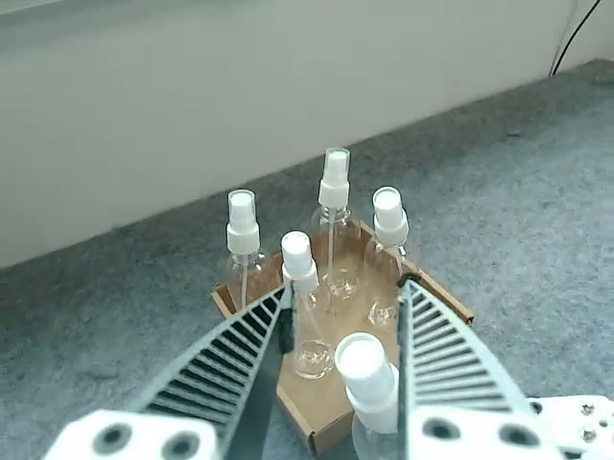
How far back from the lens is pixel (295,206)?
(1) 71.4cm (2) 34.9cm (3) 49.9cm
3
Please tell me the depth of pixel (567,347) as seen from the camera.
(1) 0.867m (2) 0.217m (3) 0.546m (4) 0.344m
4
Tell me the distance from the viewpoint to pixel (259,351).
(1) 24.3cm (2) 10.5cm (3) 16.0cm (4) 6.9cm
2
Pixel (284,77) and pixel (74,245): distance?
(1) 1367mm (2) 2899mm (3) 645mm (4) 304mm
4
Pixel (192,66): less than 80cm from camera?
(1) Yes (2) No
1
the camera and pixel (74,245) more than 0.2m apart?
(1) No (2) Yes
2
